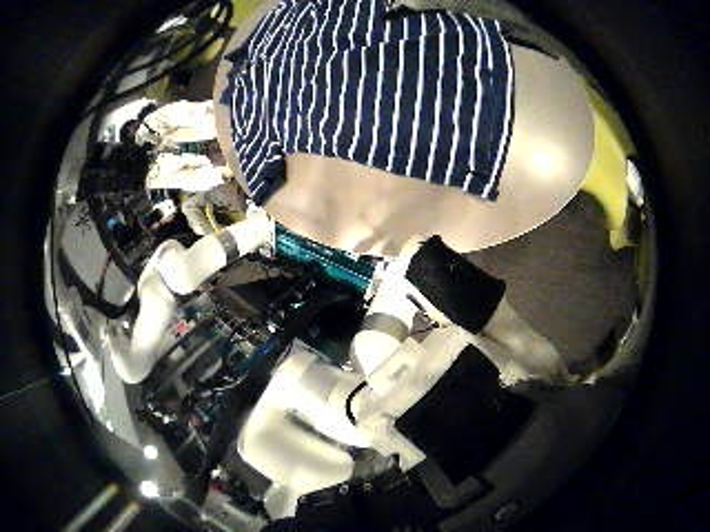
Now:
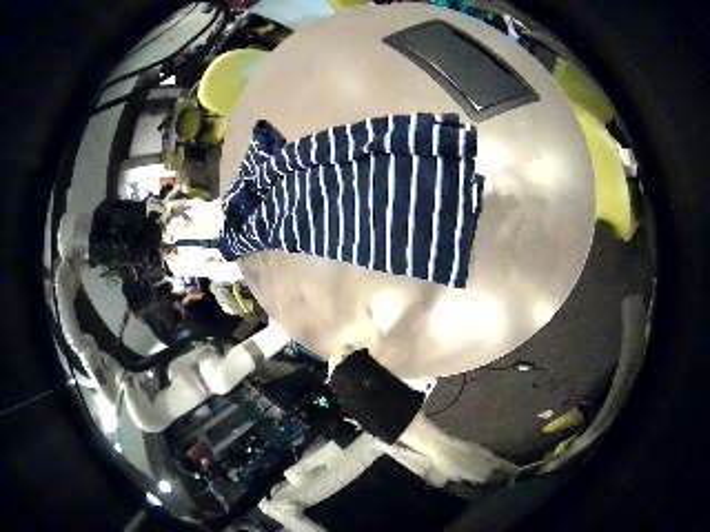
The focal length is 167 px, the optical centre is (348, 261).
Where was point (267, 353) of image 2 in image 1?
[241, 249]
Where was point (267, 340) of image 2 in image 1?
[242, 232]
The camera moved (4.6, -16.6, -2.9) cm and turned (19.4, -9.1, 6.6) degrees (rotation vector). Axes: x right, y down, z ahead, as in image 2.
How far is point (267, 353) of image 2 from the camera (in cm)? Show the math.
In image 1: (241, 249)
Lens distortion: too large to triangulate
Depth by eye: about 47.1 cm
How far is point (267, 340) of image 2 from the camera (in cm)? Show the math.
In image 1: (242, 232)
Lens distortion: too large to triangulate
Depth by eye: about 49.1 cm
